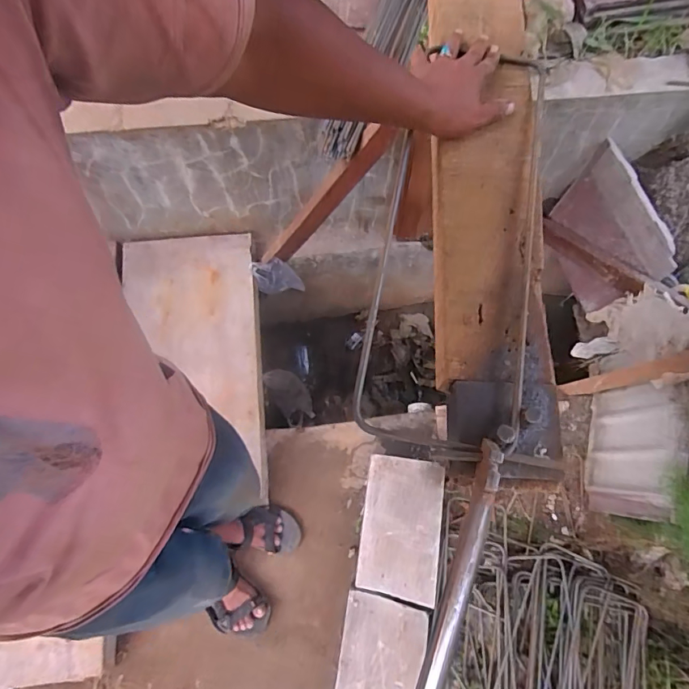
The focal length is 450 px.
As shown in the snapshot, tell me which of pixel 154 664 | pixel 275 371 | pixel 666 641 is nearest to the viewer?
pixel 666 641

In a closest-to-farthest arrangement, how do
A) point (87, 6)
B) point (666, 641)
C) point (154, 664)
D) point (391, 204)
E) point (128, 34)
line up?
point (87, 6) < point (128, 34) < point (666, 641) < point (154, 664) < point (391, 204)

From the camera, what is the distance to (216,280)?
4.555ft

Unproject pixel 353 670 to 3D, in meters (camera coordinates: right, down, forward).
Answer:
(0.020, 0.737, 1.019)

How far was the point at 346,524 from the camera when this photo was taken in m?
1.232

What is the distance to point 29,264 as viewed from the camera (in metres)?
0.199

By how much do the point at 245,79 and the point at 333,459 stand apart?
3.484 feet

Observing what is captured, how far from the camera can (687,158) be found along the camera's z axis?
118.6 cm

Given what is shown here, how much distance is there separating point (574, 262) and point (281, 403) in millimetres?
1174

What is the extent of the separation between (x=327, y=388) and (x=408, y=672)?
1019mm

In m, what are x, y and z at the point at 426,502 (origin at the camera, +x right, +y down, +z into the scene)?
(0.208, 0.401, 1.144)

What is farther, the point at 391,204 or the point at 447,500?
the point at 391,204

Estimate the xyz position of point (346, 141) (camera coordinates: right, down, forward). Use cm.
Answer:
(0.4, -45.6, 101.3)

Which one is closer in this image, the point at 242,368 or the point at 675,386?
the point at 675,386

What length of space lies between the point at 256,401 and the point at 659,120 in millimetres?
1270

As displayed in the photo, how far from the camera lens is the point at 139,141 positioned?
1.049 meters

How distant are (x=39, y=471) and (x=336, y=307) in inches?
63.66

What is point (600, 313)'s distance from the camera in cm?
125.7

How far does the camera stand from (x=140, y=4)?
0.226 metres

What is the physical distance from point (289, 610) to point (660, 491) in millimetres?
898

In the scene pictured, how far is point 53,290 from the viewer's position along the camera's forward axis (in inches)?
8.51

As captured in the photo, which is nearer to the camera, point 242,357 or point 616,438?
point 616,438

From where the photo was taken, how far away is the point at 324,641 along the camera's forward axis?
1.117 m
